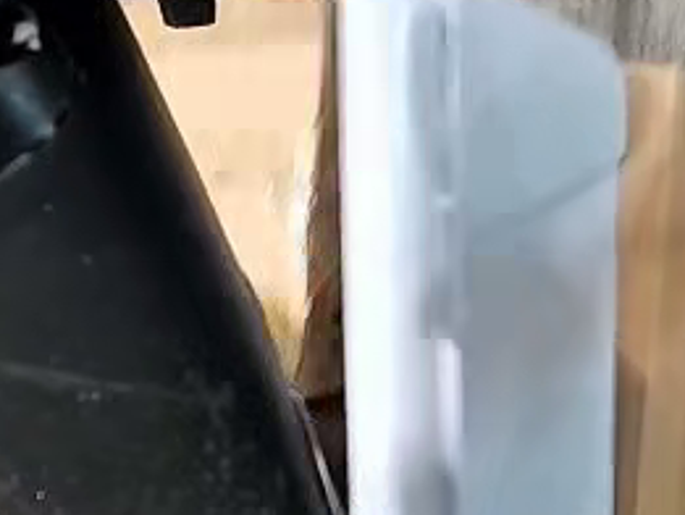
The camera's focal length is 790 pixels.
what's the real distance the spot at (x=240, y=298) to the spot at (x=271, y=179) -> 0.241 metres.
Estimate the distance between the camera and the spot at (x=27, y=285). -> 0.060 metres.
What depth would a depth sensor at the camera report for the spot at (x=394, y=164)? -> 0.208 metres.
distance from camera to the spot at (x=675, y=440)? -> 0.557 metres.
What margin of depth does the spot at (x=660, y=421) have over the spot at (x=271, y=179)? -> 0.217 metres.
